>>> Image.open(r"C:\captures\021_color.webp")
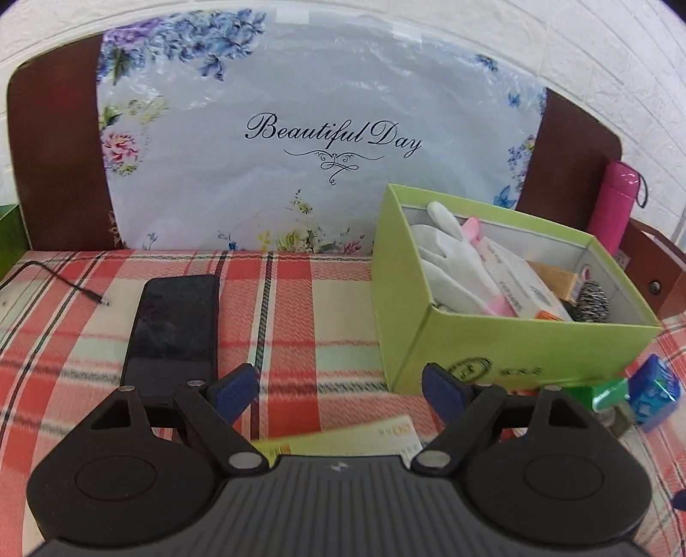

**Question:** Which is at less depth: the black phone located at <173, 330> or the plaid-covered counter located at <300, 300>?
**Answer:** The nearer one is the black phone.

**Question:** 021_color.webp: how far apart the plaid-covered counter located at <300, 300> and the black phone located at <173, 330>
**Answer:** ~11.2 cm

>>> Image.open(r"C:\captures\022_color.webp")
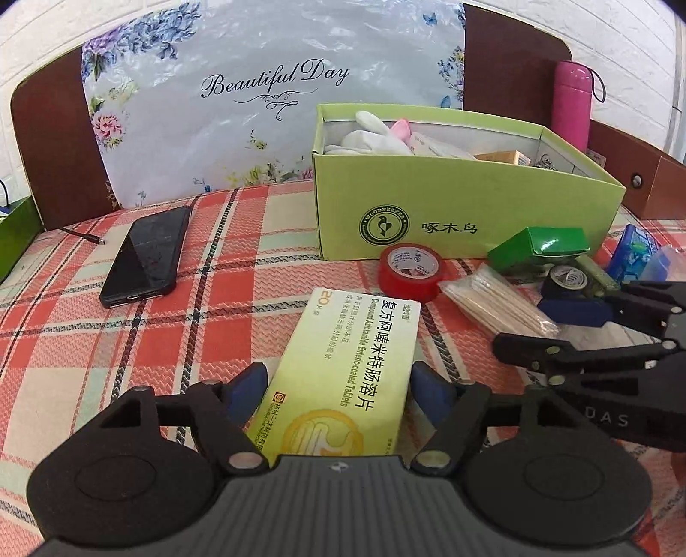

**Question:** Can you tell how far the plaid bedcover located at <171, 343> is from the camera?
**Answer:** About 18.9 cm.

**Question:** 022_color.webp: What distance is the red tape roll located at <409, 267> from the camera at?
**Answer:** The camera is 21.1 cm from the red tape roll located at <409, 267>.

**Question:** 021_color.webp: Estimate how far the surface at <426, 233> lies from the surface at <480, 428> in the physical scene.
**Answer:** Straight line: 22.7 cm.

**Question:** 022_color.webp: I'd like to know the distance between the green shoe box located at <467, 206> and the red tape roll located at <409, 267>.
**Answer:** About 6.3 cm, straight-line.

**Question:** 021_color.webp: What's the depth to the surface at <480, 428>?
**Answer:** That's 7.1 cm.

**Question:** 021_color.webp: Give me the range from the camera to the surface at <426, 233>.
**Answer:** 27.6 cm or so.

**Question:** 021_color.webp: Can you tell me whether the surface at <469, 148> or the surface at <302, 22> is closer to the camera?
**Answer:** The surface at <302, 22> is in front.

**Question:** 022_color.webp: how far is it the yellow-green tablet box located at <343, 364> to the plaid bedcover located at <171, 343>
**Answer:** Just about 12.1 cm.

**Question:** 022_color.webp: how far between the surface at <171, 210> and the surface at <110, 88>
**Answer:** About 18.8 cm, straight-line.

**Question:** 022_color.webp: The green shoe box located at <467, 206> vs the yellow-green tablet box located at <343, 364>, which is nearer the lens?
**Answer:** The yellow-green tablet box, I think.

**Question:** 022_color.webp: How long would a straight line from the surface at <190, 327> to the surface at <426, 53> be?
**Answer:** I'd say 38.9 cm.

